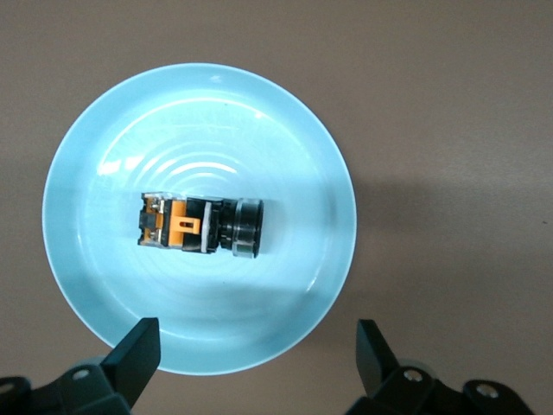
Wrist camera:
Input: Checking: how far is the switch seen at <198, 225> from my camera right now? No need to be exact.
Output: 181 millimeters
Input: the depth at the plate seen at <95, 165>? No need to be exact.
Output: 204 millimeters
Input: Could you estimate how far the spot at <406, 371> is from the camera? No need to be exact.
Output: 108 millimeters
Input: Depth reading at the spot at <219, 342>? No need to be exact.
Output: 215 millimeters
Input: Where along the depth axis is the spot at <96, 349>, counting from the camera? No need to be exact.
Output: 222 millimeters
